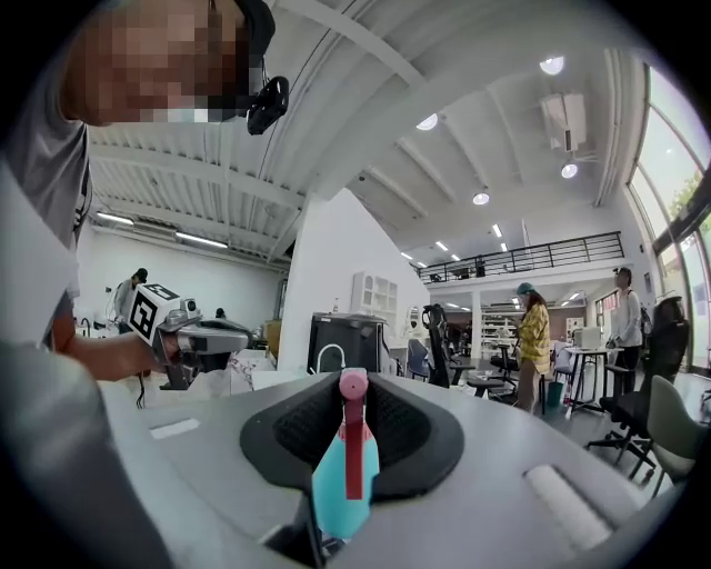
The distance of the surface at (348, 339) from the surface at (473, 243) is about 845 centimeters.
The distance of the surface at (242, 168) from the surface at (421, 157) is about 520 centimeters.
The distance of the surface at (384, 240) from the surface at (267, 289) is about 350 centimeters.
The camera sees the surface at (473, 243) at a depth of 699 centimeters.
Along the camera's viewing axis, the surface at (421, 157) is 432 centimeters out.
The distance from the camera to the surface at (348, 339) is 138 centimeters.
